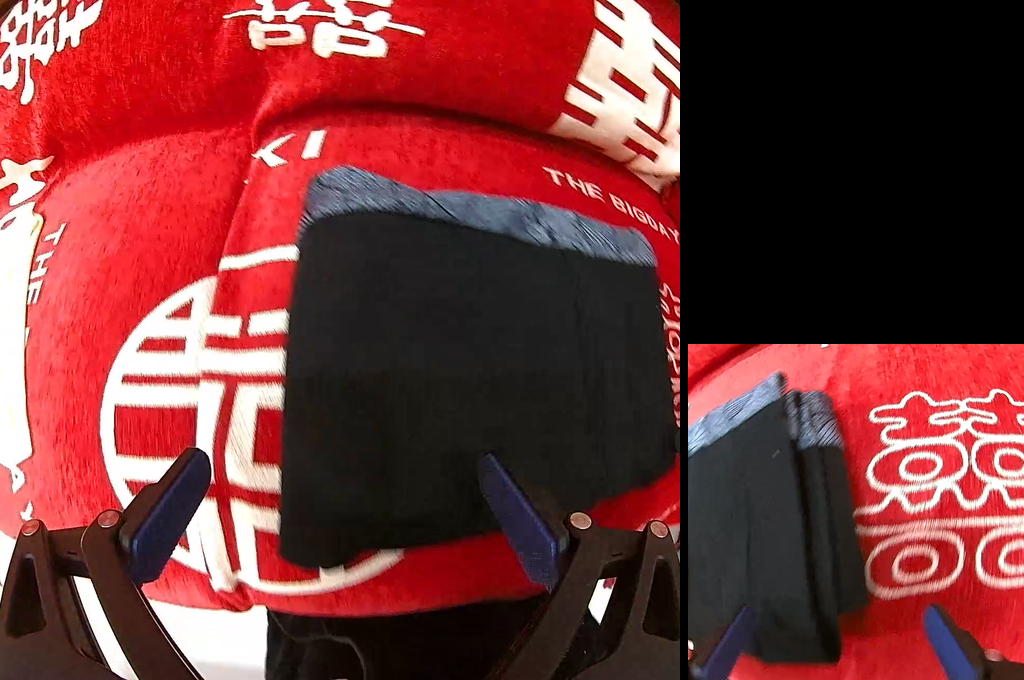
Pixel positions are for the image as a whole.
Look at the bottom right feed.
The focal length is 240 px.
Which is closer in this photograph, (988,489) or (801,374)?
(988,489)

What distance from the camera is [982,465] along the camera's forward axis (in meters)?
0.180

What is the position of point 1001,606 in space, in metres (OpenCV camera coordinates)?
(0.122, 0.073, 0.155)

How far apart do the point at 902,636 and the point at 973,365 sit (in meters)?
0.283

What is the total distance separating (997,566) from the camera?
0.163m

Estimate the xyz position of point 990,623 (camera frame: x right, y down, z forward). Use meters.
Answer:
(0.113, 0.087, 0.155)

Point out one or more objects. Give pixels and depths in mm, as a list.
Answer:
- red cushion [978,607]: 161 mm

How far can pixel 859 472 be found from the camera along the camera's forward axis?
20.4 centimetres

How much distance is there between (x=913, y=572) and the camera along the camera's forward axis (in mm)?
180

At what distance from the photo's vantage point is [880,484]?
0.650 ft

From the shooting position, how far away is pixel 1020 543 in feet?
0.526

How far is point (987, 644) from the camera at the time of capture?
15.1 cm

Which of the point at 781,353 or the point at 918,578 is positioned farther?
the point at 781,353

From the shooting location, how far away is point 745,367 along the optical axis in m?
0.281

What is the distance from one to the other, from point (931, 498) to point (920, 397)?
102mm

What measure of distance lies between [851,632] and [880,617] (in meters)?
0.029

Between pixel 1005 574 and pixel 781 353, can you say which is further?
pixel 781 353

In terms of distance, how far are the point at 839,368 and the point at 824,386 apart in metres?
0.030
